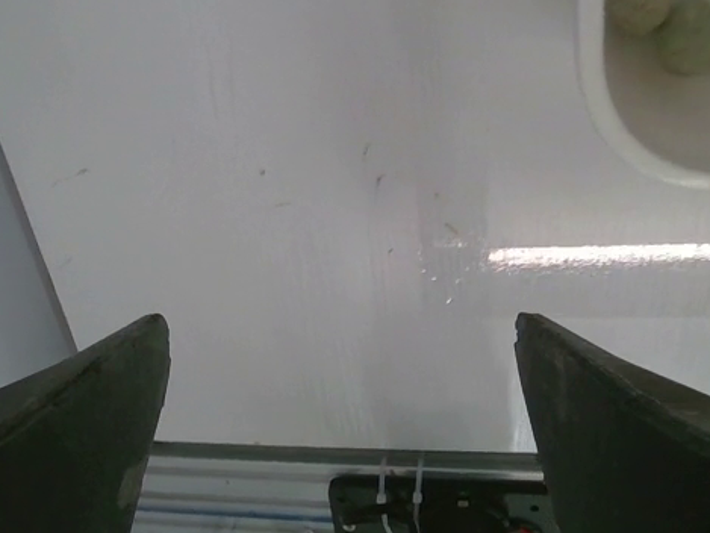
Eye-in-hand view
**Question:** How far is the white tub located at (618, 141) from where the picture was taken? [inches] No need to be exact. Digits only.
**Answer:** 9

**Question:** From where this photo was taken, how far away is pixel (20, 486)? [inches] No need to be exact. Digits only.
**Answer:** 3

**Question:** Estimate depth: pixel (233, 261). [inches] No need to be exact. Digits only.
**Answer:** 14

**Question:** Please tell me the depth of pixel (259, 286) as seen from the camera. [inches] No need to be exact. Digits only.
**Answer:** 15

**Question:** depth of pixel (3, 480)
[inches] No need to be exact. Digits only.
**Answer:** 3

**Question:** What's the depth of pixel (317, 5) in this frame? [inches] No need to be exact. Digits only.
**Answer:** 11

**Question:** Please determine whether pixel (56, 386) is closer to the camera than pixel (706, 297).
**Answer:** Yes

